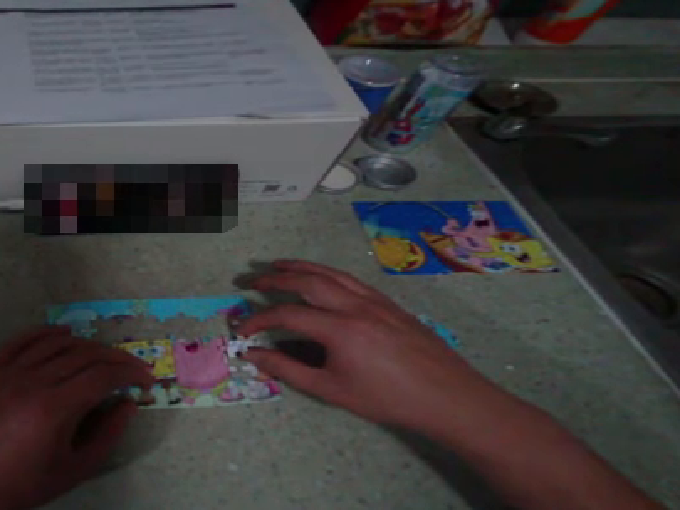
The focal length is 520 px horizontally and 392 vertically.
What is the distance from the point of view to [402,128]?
0.562 meters

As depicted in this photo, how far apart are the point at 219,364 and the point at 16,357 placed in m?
0.145

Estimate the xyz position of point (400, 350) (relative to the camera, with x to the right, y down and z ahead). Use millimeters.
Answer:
(30, 71, 332)

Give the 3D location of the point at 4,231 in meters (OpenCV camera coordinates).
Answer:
(-0.261, -0.024, 0.362)

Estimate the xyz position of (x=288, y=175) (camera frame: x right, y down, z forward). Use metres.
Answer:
(-0.042, -0.089, 0.465)

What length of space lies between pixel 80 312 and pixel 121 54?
0.266 meters

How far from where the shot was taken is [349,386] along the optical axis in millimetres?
328

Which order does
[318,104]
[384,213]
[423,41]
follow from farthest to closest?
[423,41] > [384,213] > [318,104]

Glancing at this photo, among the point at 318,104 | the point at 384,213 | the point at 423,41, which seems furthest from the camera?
the point at 423,41

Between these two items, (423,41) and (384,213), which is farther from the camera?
(423,41)

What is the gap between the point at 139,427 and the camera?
0.314m

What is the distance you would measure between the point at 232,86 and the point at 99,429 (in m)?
0.320

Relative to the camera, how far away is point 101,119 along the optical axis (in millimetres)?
318

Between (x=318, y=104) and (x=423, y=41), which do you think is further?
(x=423, y=41)

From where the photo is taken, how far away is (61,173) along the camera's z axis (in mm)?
366

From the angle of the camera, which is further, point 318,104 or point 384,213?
point 384,213

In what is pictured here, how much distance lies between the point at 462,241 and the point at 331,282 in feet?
0.657

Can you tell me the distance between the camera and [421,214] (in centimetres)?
54.3

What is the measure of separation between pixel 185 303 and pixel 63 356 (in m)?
0.128

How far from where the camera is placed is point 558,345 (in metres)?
0.493

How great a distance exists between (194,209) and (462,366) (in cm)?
22.3

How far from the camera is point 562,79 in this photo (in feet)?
2.486

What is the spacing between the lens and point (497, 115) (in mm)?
657
